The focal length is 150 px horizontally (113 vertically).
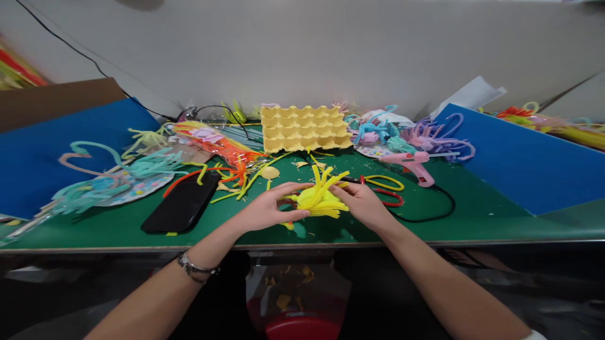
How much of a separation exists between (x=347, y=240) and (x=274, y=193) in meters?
0.161

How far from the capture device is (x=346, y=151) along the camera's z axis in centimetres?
46.5

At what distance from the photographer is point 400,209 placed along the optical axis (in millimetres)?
295

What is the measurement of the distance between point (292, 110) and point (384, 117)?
0.926 feet

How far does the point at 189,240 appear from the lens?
24.4 centimetres

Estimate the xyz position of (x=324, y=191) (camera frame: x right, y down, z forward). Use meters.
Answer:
(0.032, 0.035, 0.182)

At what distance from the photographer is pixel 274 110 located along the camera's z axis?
0.473m

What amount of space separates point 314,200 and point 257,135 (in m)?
0.430

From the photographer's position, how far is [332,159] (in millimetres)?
428

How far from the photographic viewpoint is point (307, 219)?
271mm

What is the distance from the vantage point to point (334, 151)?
461mm

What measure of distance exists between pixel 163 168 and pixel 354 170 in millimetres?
467

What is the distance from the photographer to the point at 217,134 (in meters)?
0.414

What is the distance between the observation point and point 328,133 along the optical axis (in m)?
0.457

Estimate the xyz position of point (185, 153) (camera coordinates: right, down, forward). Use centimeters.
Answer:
(-30.3, -5.5, 40.4)

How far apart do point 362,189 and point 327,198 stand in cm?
6.1

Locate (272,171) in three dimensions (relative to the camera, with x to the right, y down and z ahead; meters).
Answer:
(-0.061, 0.006, 0.358)

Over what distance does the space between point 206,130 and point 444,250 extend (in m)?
1.121
